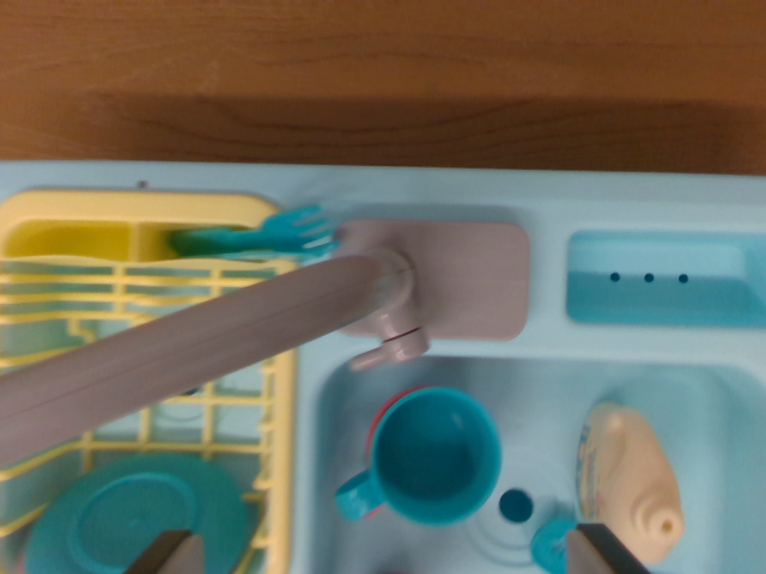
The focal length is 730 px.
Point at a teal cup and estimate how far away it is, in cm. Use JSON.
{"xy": [435, 449], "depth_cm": 36.2}
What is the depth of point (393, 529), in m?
0.38
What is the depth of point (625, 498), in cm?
29.8
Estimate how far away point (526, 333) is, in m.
0.32
